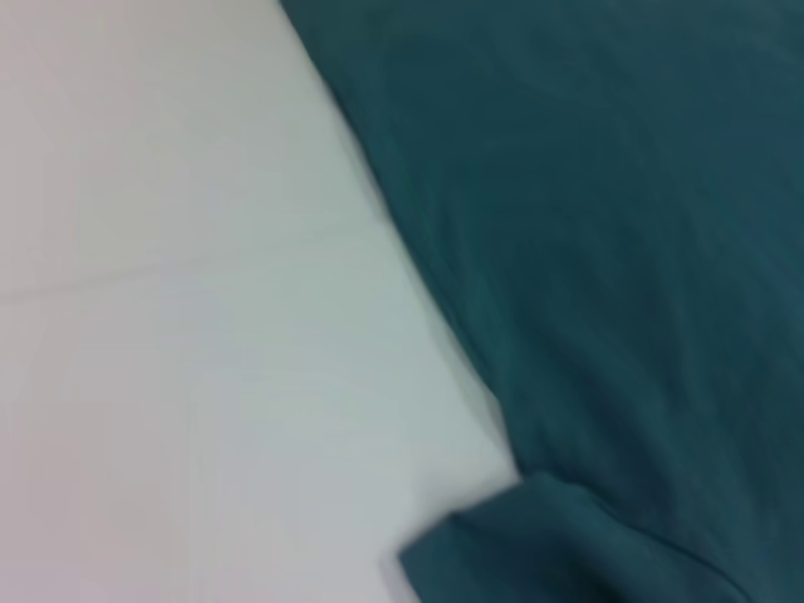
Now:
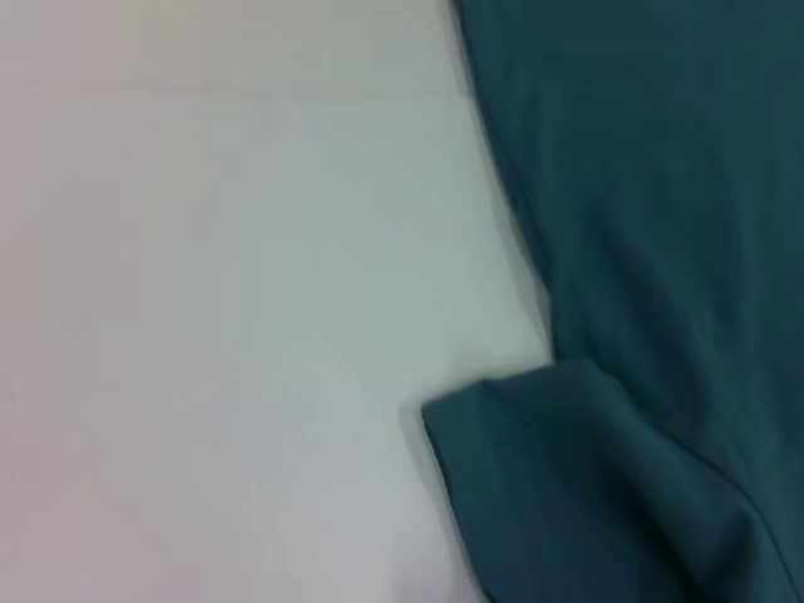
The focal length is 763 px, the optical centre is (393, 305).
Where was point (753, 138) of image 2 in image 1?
[662, 205]
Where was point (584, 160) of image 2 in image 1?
[507, 262]
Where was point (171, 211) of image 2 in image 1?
[116, 404]
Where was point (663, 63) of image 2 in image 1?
[564, 149]
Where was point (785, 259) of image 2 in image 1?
[717, 319]
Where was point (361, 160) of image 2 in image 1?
[294, 308]
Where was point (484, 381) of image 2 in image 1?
[453, 514]
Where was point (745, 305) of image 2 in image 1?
[688, 376]
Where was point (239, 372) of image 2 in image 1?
[208, 559]
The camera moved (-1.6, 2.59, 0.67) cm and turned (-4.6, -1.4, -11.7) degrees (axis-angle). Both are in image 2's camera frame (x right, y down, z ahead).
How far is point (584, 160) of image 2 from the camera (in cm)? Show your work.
In image 1: (507, 262)
Lens distortion: small
Without the rotation = (507, 262) rotated by (4.6, 1.4, 11.7) degrees = (540, 227)
Disparity in y = 227 - 160 = 67 px
Pixels from centre = 227 - 305 = -78 px
Depth = (focal length * move down - pixels from centre * move ahead) / disparity = (763 * 2.59 - (-78) * 0.67) / 67 = (1976.17 - (-52.26)) / 67 = 2028.43 / 67 = 30.3 cm
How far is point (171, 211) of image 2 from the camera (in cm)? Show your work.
In image 1: (116, 404)
Lens distortion: small
Without the rotation = (116, 404) rotated by (4.6, 1.4, 11.7) degrees = (130, 287)
Disparity in y = 287 - 211 = 76 px
Pixels from centre = 287 - 305 = -18 px
Depth = (focal length * move down - pixels from centre * move ahead) / disparity = (763 * 2.59 - (-18) * 0.67) / 76 = (1976.17 - (-12.06)) / 76 = 1988.23 / 76 = 26.2 cm
